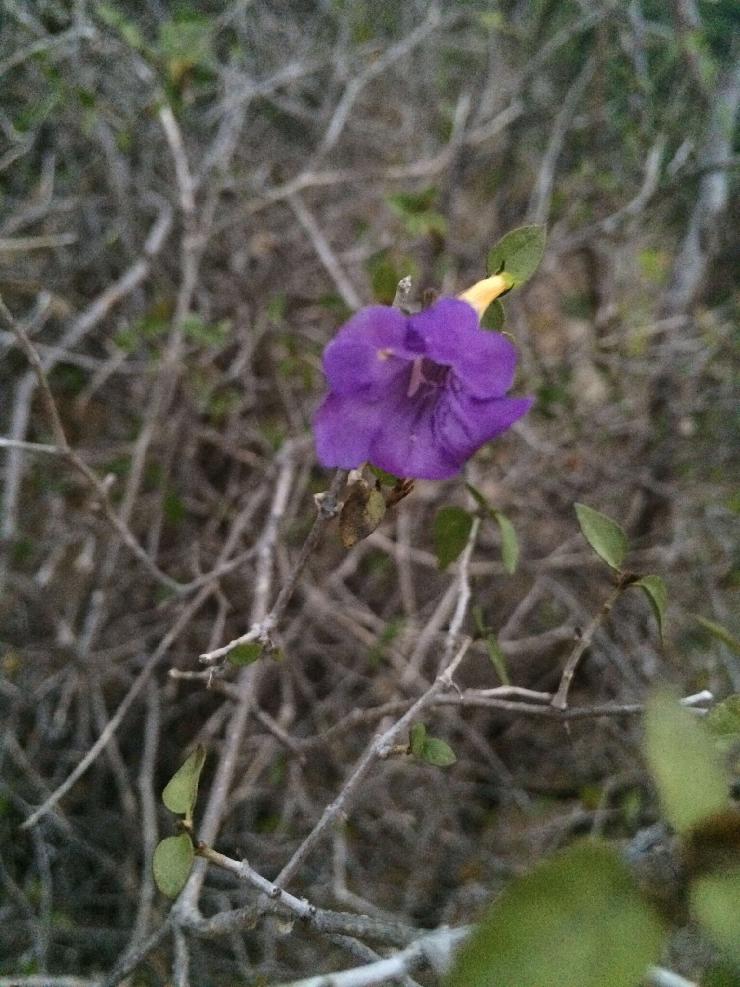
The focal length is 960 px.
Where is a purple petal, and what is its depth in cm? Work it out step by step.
Position in the image: (441, 434)
Edges: (370, 458), (530, 403)
Span in pixels = √((530 − 370)² + (458 − 403)²) = 169 px
Physical span ≈ 3.8 cm
Distance = focal length × physical span ÷ span in pixels = 960 × 3.8 ÷ 169 = 21.6 cm
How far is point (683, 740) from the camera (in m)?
0.138
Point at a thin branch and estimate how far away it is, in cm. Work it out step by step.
Position in the image: (366, 767)
Edges: (275, 881), (469, 639)
Span in pixels = √((469 − 275)² + (881 − 639)²) = 310 px
Physical span ≈ 6.4 cm
Distance = focal length × physical span ÷ span in pixels = 960 × 6.4 ÷ 310 = 19.8 cm
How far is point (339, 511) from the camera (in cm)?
20.6
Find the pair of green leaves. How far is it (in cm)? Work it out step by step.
Position in the image: (179, 845)
Edges: (168, 896), (199, 744)
Span in pixels = √((199 − 168)² + (896 − 744)²) = 155 px
Physical span ≈ 3.3 cm
Distance = focal length × physical span ÷ span in pixels = 960 × 3.3 ÷ 155 = 20.4 cm
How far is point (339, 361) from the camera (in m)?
0.210
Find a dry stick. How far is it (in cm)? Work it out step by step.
Position in the image: (244, 692)
Edges: (189, 921), (295, 443)
Span in pixels = √((295 − 189)² + (921 − 443)²) = 490 px
Physical span ≈ 14.7 cm
Distance = focal length × physical span ÷ span in pixels = 960 × 14.7 ÷ 490 = 28.8 cm
